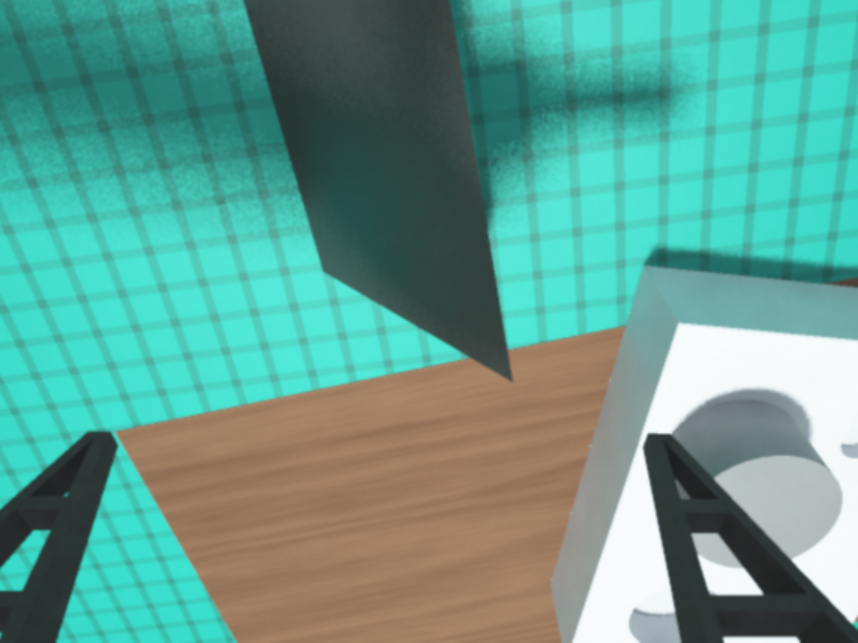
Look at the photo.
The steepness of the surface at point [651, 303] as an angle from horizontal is 90 deg.
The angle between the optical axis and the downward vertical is 31 deg.
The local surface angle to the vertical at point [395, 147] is 35 deg.
